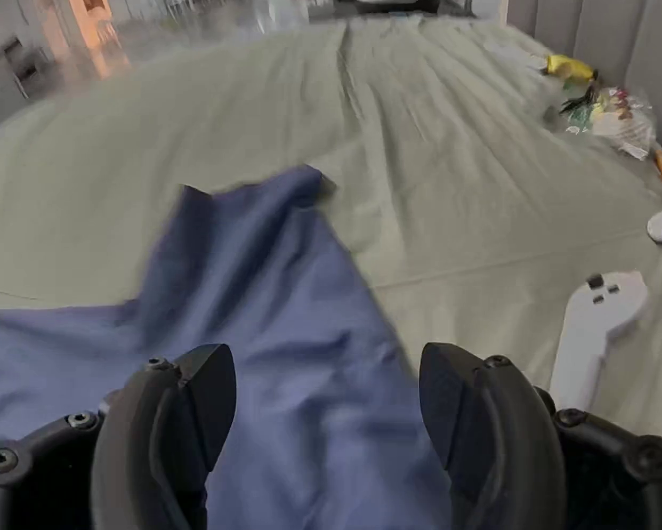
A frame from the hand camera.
What's the as-the-crow-flies distance from the surface at (206, 419) to the surface at (535, 306), in cm?
21.7 centimeters
Depth check: which is nearer the camera, the surface at (379, 11) or the surface at (535, 306)?
the surface at (535, 306)
I'm checking: the surface at (297, 280) further than 9.1 centimeters from the camera?
yes
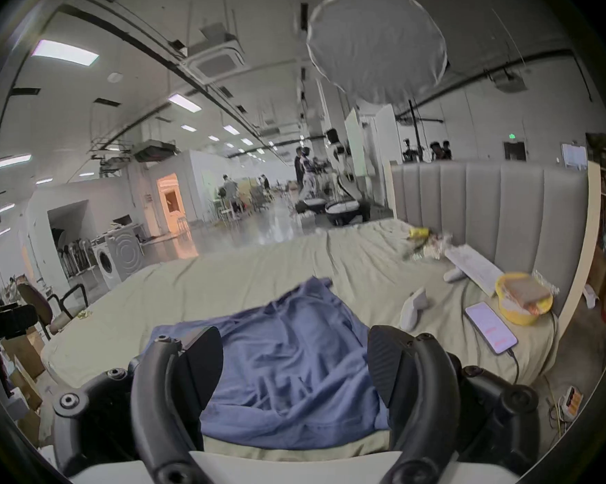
What's the as-the-crow-flies distance from the surface at (351, 129) to the shirt at (288, 358), in cm?
464.2 centimeters
Depth check: which is nearer the camera, the surface at (200, 152) or the shirt at (288, 358)?
the shirt at (288, 358)
I'm checking: the surface at (151, 254) further than 680 centimeters from the camera?
no
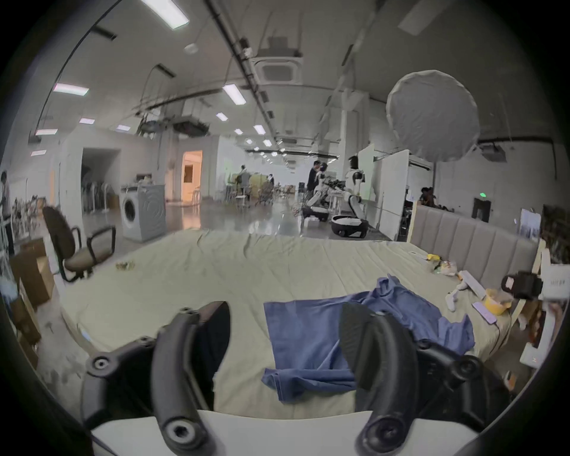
What's the as-the-crow-flies distance from the surface at (255, 84) to the shirt at (311, 336), in cm?
561.0 centimeters
Depth check: which is nearer the camera, the shirt at (311, 336) or the surface at (255, 84)?
the shirt at (311, 336)
I'm checking: the surface at (143, 298) further than 20 centimeters from the camera?
yes
